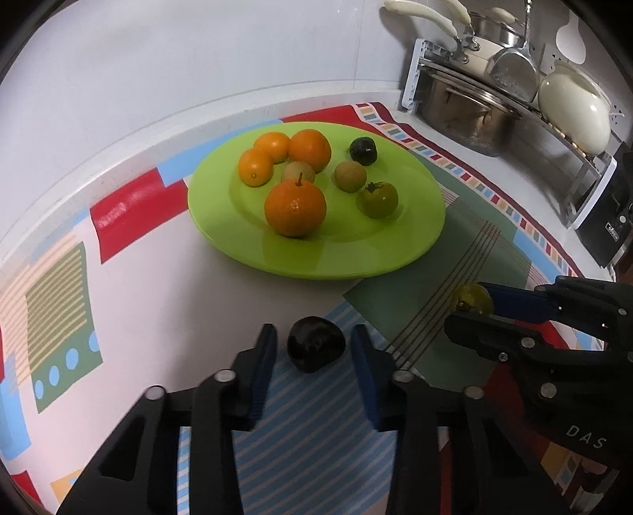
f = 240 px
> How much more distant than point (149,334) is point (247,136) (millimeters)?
About 104 mm.
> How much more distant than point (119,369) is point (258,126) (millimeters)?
About 140 mm.
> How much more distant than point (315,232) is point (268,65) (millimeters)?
About 42 mm.
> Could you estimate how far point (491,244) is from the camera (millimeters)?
About 186 mm.
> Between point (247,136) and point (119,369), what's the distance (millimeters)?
About 242 mm.
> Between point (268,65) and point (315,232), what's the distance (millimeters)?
About 225 mm.
